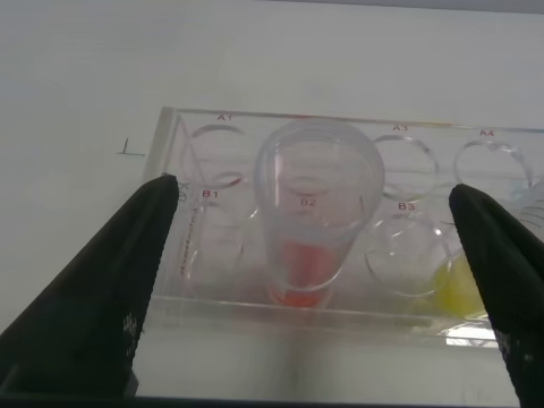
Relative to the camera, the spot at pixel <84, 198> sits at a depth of 217 mm.
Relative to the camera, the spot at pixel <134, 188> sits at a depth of 220 mm.
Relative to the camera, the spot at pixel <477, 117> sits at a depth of 241 mm.
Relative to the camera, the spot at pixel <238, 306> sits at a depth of 186 mm.
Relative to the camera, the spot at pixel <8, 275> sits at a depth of 197 mm.
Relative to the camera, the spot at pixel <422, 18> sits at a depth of 286 mm.
